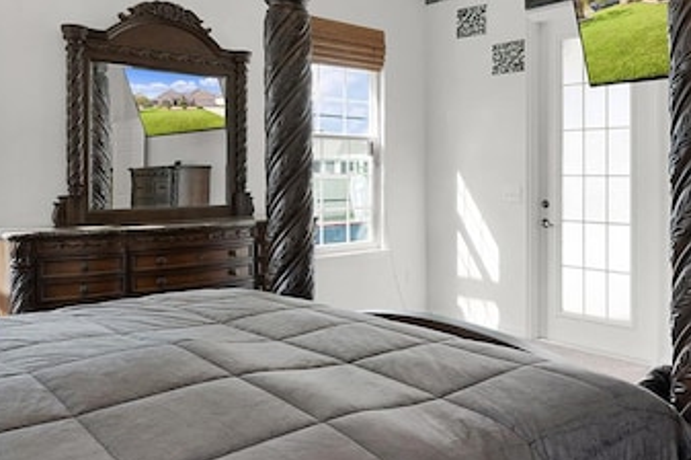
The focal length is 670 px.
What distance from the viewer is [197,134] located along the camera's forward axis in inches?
166

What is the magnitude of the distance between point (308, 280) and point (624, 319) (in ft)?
8.39

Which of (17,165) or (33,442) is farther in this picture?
(17,165)

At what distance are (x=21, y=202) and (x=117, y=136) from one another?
0.61 m

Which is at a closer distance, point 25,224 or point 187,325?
point 187,325

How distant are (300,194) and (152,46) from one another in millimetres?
1855

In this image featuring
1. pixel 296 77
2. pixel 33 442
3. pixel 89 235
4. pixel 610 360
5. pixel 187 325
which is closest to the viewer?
pixel 33 442

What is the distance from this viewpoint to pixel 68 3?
3.72 m

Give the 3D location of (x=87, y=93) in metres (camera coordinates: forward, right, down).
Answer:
(3.76, -1.41, -0.76)

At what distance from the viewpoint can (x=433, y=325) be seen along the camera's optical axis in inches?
83.7

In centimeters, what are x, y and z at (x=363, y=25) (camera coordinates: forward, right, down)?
(501, 15, -157)

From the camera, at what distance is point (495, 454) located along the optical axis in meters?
1.08

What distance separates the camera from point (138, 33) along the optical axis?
3902 millimetres

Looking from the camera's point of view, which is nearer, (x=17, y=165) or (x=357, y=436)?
(x=357, y=436)

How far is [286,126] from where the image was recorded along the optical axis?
8.68 ft

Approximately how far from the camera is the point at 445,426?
44.6 inches

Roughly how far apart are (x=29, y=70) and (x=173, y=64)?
78 centimetres

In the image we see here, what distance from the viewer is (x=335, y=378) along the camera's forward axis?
1.37m

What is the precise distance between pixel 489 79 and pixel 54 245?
322 cm

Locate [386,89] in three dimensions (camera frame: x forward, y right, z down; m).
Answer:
(5.22, 0.34, -1.12)

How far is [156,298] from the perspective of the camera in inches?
91.3

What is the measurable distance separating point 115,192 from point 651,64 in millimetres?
3072

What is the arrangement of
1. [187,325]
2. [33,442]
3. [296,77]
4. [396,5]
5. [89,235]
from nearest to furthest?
[33,442] < [187,325] < [296,77] < [89,235] < [396,5]
